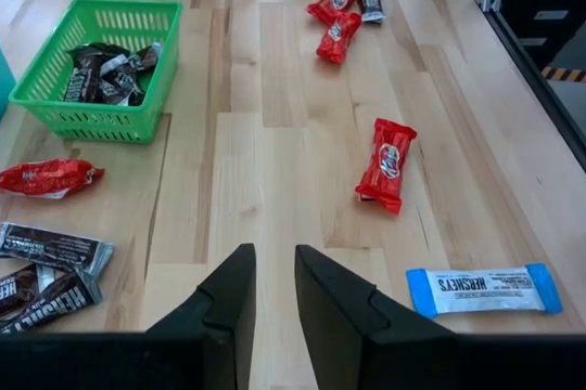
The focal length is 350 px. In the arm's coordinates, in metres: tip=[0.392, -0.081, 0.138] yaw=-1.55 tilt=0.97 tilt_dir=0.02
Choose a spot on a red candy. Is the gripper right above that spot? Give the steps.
Red candy: pixel (44, 176)
Going straight down, the gripper lands at: (259, 354)
Gap right in the image ≈ -0.170 m
Gap up in the image ≈ 0.129 m
Image right, in the arm's axes = (cos(yaw), sin(yaw)) = (cos(-1.55), sin(-1.55)) = (0.021, -1.000)
Image up, in the arm's axes = (-sin(yaw), cos(yaw)) = (1.000, 0.021)
Move = gap right × image right + gap up × image up = -0.170 × (0.021, -1.000) + 0.129 × (1.000, 0.021) = (0.125, 0.173) m
Target = tip + move = (0.392, -0.081) + (0.125, 0.173) = (0.517, 0.092) m
Distance to move = √(0.125² + 0.173²) = 0.213 m
Lined up (within 0.02 m)? 0.213 ≥ 0.02, so no
